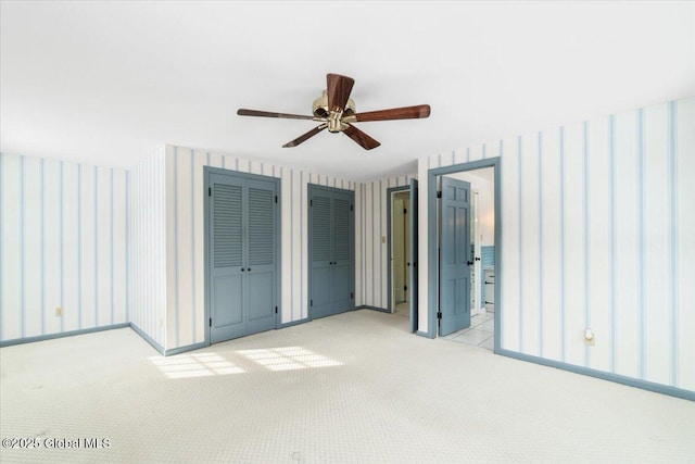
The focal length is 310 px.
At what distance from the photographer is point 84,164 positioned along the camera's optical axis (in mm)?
4305

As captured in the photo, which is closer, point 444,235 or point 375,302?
point 444,235

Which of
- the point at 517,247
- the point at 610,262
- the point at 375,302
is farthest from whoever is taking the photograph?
the point at 375,302

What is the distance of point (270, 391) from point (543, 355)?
262 centimetres

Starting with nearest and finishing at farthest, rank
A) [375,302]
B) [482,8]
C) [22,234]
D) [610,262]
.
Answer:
1. [482,8]
2. [610,262]
3. [22,234]
4. [375,302]

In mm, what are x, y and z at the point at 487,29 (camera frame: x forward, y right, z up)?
(1620, 726, 1051)

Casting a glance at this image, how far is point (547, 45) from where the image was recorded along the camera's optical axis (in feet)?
5.74

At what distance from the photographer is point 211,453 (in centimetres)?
185

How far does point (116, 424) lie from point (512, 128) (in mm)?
4016

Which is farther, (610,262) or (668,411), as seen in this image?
(610,262)

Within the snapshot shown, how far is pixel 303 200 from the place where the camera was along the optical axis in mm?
4859

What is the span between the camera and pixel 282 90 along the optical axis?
2.21 meters

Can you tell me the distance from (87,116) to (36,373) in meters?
2.44

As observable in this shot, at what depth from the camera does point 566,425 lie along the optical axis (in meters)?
2.10

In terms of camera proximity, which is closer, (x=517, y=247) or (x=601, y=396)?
(x=601, y=396)

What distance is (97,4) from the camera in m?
1.42

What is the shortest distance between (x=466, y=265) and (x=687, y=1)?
11.0 feet

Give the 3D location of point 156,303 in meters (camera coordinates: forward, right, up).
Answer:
(3.69, -2.26, -0.85)

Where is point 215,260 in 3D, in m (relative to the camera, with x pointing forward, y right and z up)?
(3.84, -1.63, -0.35)

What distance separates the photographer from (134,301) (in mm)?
4508

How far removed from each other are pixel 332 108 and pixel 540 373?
297 cm

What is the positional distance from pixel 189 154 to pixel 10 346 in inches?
125

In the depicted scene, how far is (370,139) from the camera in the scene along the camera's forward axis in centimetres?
244
